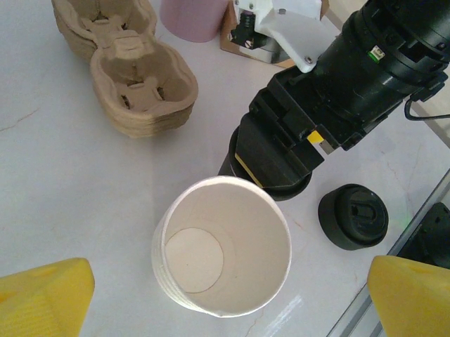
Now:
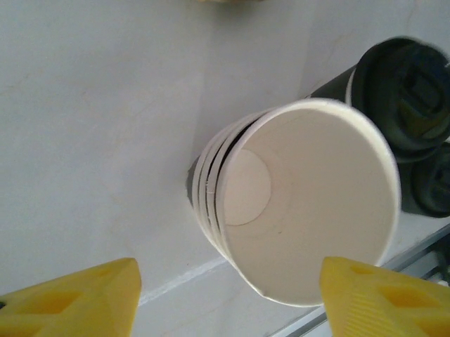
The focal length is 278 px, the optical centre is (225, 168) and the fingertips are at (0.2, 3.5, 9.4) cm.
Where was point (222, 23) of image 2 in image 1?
[157, 147]
